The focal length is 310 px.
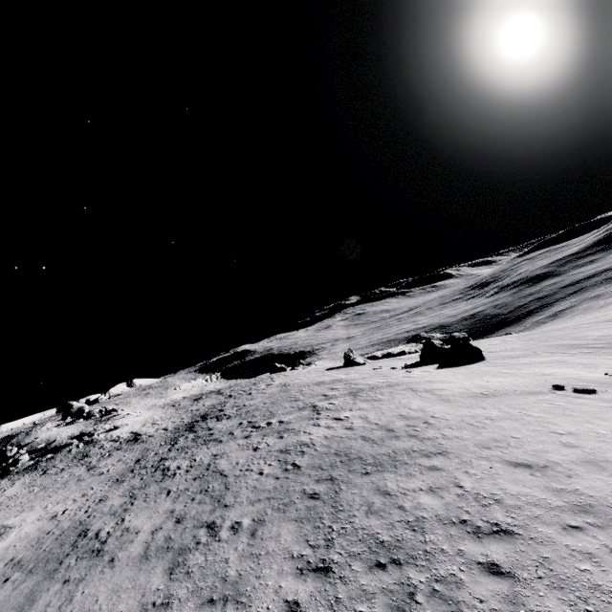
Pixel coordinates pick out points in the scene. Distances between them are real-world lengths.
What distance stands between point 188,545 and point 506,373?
889 inches

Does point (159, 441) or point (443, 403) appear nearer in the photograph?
point (443, 403)

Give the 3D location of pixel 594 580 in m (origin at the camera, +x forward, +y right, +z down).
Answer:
(5.21, 4.91, 4.69)

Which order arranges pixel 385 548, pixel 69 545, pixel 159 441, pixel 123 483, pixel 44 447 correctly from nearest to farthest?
pixel 385 548 < pixel 69 545 < pixel 123 483 < pixel 159 441 < pixel 44 447

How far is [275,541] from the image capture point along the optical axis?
342 inches

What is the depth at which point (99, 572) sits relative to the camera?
10133mm

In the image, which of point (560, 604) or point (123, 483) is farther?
point (123, 483)

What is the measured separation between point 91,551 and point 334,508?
1000 centimetres

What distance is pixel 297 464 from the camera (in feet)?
43.8

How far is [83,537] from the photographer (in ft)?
43.7

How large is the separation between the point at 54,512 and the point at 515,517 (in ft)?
80.0

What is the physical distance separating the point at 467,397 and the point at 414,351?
118 feet

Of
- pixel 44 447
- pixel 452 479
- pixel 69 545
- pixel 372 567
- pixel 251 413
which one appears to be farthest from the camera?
pixel 44 447

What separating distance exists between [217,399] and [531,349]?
38.6 meters

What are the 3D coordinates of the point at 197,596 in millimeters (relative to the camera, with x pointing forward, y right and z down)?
(7578, -2688, 7187)

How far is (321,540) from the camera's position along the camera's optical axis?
8.17 meters

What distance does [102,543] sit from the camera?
478 inches

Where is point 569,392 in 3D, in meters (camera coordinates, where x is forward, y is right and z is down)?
(15.30, 13.17, 4.33)

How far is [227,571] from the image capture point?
8.12 m

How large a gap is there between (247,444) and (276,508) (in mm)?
8550

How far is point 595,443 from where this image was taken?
9.38m

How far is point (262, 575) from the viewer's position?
24.8 feet

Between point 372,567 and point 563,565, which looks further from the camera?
point 372,567
